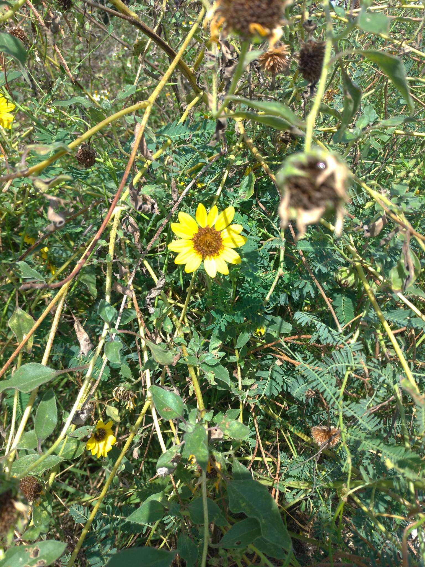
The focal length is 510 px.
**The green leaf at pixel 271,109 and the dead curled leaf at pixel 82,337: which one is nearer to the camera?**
the green leaf

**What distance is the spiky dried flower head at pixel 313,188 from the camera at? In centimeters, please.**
27.9 cm

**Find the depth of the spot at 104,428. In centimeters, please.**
58.2 cm

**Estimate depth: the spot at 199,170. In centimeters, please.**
64.3 cm

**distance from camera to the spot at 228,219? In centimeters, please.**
51.3 cm

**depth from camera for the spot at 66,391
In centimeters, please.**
71.4 cm

